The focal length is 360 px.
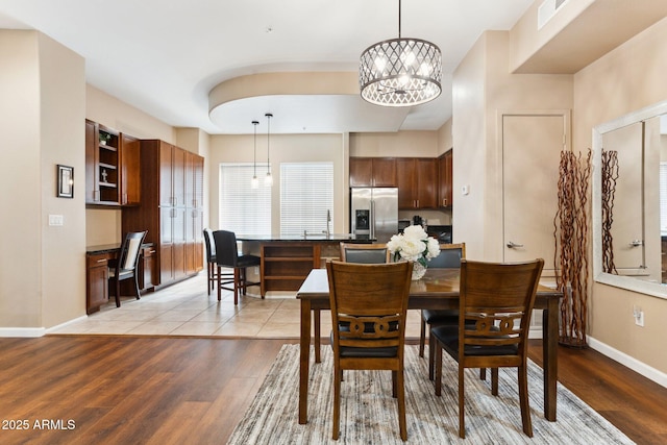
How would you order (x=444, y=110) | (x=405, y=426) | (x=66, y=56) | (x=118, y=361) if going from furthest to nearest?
(x=444, y=110), (x=66, y=56), (x=118, y=361), (x=405, y=426)

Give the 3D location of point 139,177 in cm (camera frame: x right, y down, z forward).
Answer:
(-296, -68, 543)

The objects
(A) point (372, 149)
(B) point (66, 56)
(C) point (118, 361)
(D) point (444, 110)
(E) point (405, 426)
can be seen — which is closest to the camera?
(E) point (405, 426)

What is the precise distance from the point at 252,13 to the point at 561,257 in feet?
11.6

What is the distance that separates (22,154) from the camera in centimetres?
341

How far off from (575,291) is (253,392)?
9.38 feet

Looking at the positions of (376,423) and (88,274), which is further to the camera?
(88,274)

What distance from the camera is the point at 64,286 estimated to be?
148 inches

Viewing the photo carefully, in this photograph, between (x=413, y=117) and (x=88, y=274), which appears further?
(x=413, y=117)

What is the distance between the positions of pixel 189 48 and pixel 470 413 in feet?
13.8

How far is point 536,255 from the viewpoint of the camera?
3.42m

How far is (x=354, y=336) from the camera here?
1873 mm

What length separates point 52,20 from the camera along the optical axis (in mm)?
3262

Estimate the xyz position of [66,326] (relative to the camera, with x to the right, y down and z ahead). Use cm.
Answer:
(-280, 109, 373)

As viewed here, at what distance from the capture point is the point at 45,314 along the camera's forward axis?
352 cm

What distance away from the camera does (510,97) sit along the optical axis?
134 inches

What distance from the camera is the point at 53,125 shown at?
356cm

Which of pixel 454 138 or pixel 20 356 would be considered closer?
pixel 20 356

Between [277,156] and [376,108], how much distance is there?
9.44 feet

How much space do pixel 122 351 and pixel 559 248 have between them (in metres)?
4.06

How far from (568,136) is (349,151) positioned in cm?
433

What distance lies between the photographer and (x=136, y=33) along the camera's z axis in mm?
3533

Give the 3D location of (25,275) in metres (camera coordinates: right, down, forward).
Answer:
(-2.99, 0.52, 3.46)
